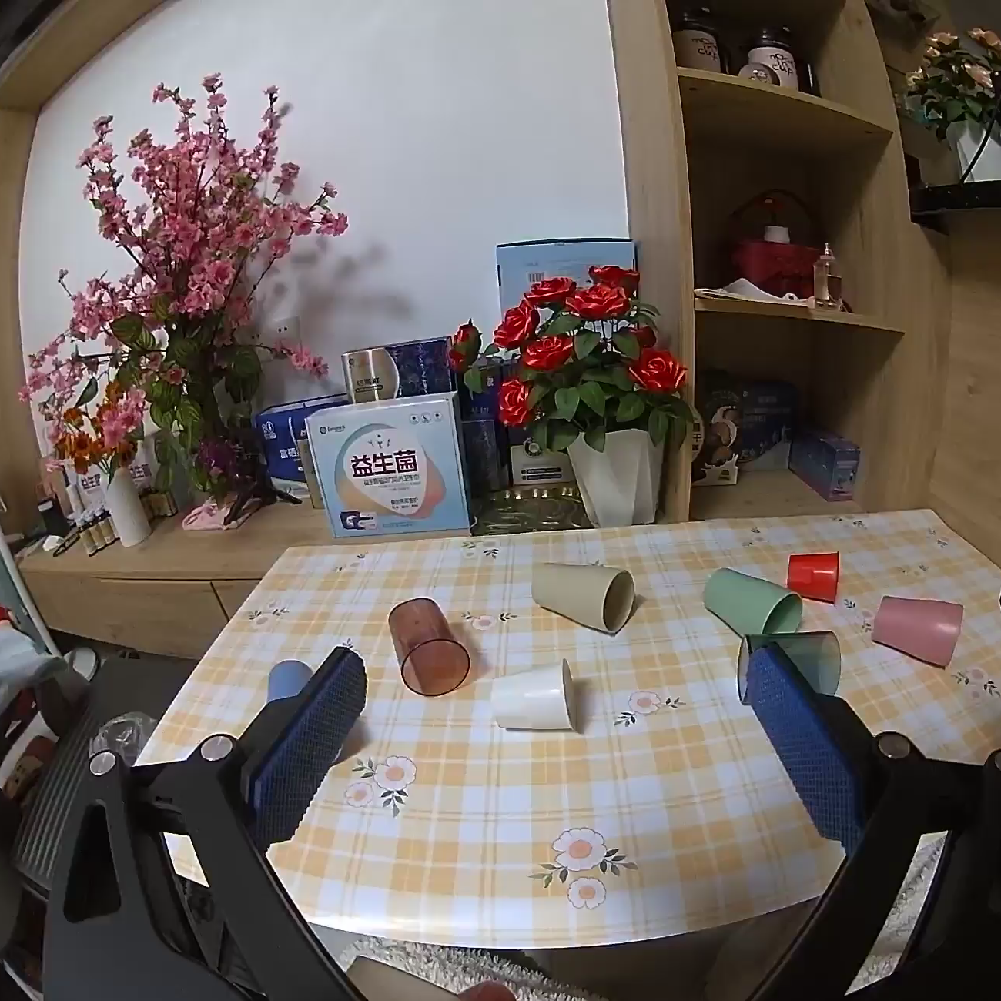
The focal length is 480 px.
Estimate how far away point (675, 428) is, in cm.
63.5
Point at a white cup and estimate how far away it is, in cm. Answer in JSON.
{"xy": [534, 698], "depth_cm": 37.3}
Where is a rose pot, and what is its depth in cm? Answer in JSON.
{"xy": [615, 470], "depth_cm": 72.0}
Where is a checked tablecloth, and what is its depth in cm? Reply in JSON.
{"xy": [480, 809], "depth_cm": 32.1}
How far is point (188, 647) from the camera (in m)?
0.819
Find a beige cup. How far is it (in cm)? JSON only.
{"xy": [584, 595], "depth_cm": 50.1}
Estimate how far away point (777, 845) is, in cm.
26.2
